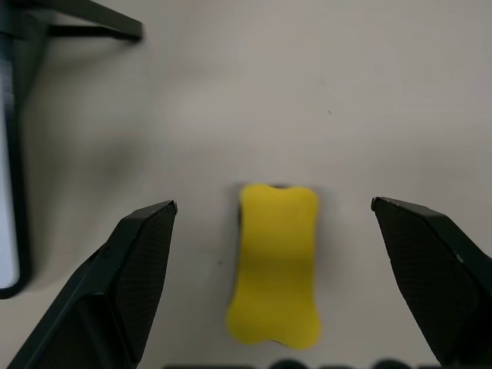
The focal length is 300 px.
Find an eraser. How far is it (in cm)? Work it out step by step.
Location: (278, 262)
Opposite edges: (272, 340), (283, 188)
Size in the image = sqrt((283 - 272)^2 + (340 - 188)^2) = 152 px
Actual size ≈ 6.9 cm
Distance = focal length * actual size / size in the image = 300 * 6.9 / 152 = 13.6 cm
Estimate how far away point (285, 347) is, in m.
0.130
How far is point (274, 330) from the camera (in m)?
0.127
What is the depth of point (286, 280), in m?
0.136
